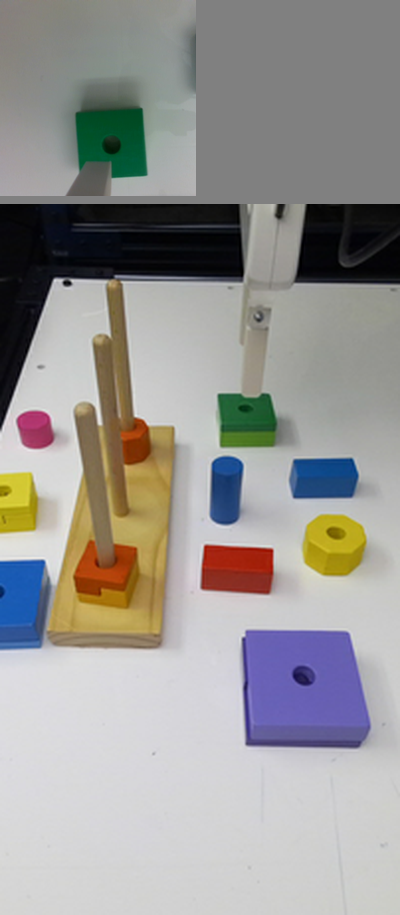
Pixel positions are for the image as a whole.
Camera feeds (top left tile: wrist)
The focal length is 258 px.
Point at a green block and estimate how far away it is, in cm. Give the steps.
Position in the image: (111, 142)
Edges: (78, 146), (143, 141)
Size in the image = sqrt((143 - 78)^2 + (146 - 141)^2) = 65 px
Physical size ≈ 5.8 cm
Distance from the camera = focal length * physical size / size in the image = 258 * 5.8 / 65 = 23.0 cm
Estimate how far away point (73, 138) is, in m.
0.256
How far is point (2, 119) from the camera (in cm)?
25.5
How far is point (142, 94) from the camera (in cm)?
25.4
